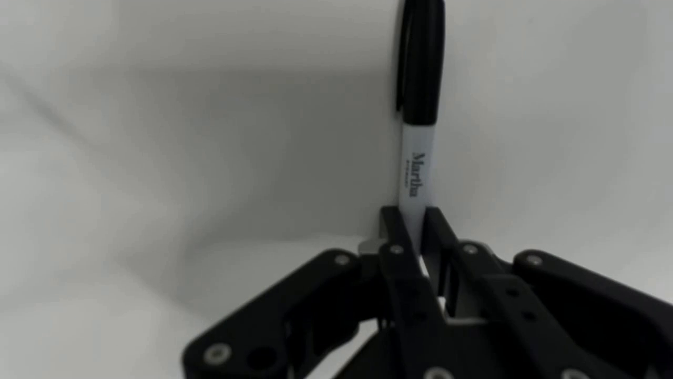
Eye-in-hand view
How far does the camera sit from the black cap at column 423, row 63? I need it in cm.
14.0 cm

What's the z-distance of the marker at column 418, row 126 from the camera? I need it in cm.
14.8 cm

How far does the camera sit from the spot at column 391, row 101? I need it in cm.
15.4 cm

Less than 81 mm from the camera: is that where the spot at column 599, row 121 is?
no

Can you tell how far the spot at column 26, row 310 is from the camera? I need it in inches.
6.8 in

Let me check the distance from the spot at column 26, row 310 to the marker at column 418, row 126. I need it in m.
0.189 m

